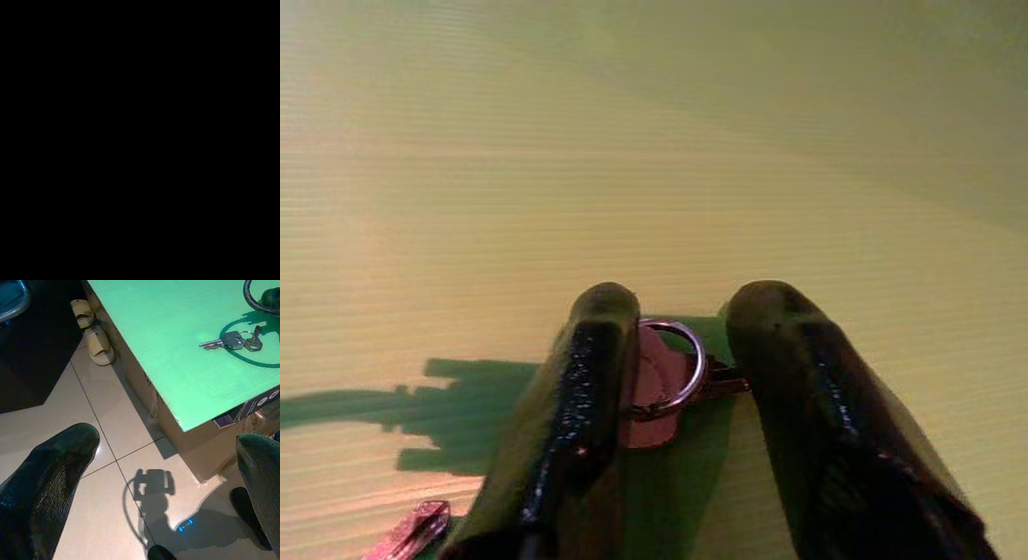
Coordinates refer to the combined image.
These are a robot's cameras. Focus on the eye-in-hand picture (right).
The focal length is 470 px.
- Please tell me the depth of the keys @ (659, 387) as seen from the camera. In millimeters, please.
- 100 mm.
- depth of point (552, 93)
In millimeters, please.
- It's roughly 148 mm from the lens.
- Where along the depth axis is point (584, 275), counting from the camera in millimeters?
- Point (584, 275) sits about 114 mm away.
- Depth to point (614, 249), please. In millimeters, please.
- About 121 mm from the camera.
- Work out whether point (353, 436) or point (703, 271) is the more distant one.
- It's point (703, 271).
